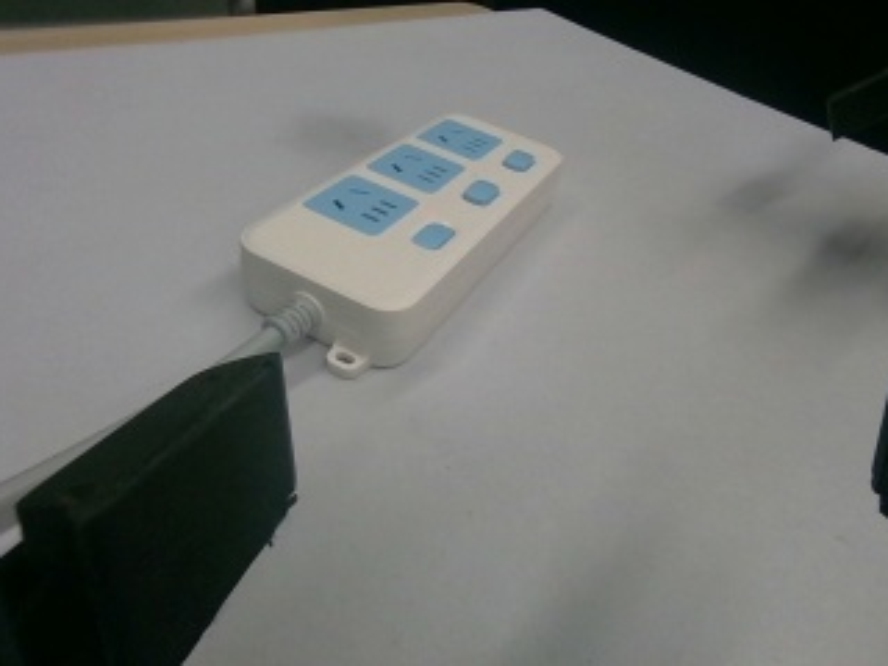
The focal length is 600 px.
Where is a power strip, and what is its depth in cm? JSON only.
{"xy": [389, 240], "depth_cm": 22.7}
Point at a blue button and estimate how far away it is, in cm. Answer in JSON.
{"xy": [481, 192], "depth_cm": 26.3}
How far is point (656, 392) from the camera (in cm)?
24.0
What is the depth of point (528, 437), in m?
0.210
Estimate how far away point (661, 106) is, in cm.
48.8
